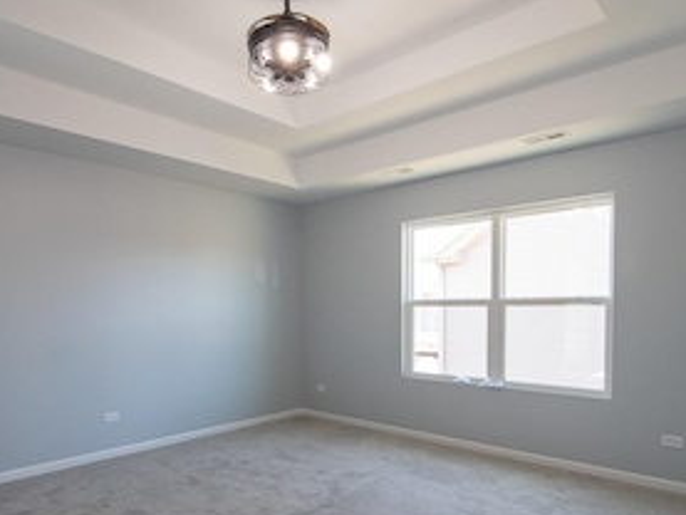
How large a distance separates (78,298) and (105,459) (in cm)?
137

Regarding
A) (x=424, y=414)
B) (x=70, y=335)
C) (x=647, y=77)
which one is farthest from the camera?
(x=424, y=414)

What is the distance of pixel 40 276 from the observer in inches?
161

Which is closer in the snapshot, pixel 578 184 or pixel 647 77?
pixel 647 77

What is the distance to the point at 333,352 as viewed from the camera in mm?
5863

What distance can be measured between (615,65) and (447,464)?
119 inches

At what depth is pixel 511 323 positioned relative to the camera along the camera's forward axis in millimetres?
4652

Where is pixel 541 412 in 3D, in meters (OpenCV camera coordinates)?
(1.59, 1.31, 4.33)

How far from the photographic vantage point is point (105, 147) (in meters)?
4.10

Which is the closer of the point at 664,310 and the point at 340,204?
the point at 664,310

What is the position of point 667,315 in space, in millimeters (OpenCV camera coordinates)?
(2236, 458, 3836)

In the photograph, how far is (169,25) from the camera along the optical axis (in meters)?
3.33

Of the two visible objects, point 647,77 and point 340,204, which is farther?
point 340,204

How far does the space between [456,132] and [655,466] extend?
2837 millimetres

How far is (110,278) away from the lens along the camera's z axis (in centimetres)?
450

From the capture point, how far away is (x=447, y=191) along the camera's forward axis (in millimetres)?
5064

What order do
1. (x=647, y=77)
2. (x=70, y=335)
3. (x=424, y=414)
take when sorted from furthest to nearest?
(x=424, y=414) > (x=70, y=335) > (x=647, y=77)

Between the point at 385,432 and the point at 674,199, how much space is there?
3.17 metres

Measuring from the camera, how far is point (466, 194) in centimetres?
493

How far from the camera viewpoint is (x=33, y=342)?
3984 mm

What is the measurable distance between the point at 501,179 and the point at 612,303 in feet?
4.48

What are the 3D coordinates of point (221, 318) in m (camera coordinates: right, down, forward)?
(-1.27, 0.68, 5.36)

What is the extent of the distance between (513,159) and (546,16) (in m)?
1.56
